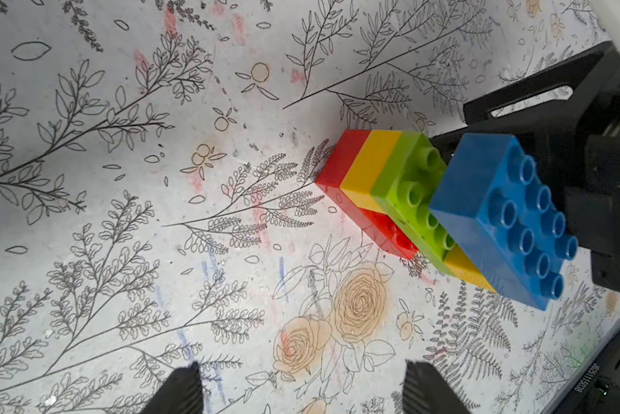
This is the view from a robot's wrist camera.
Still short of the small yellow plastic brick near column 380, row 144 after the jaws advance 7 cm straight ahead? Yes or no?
yes
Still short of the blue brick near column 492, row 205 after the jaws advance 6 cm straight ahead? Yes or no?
no
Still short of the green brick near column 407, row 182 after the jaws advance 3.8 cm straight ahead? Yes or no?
yes
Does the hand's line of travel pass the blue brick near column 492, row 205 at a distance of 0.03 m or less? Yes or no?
no
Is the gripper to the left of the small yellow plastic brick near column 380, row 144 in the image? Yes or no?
yes
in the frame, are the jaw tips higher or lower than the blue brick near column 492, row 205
lower
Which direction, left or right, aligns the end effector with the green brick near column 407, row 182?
right
